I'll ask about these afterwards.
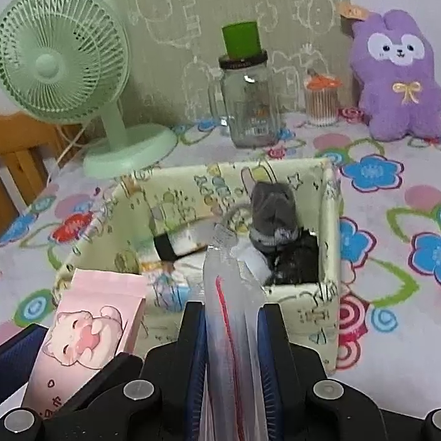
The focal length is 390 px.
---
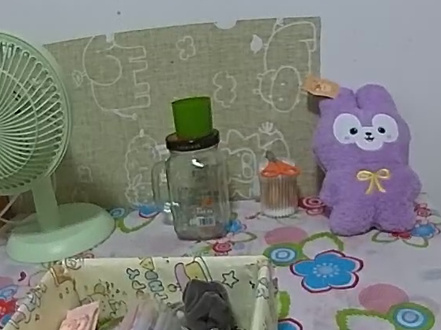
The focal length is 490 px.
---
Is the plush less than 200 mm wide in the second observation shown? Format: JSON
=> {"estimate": true}
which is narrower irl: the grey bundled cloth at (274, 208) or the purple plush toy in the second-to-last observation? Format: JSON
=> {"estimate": "grey bundled cloth"}
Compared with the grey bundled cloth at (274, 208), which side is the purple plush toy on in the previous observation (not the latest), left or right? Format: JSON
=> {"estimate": "right"}
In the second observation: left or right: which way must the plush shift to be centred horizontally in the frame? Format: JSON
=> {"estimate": "left"}
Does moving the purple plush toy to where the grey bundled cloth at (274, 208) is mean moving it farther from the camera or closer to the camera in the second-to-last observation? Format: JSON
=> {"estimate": "closer"}
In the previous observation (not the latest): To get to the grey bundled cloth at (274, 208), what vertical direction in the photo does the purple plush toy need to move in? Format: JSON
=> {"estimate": "down"}
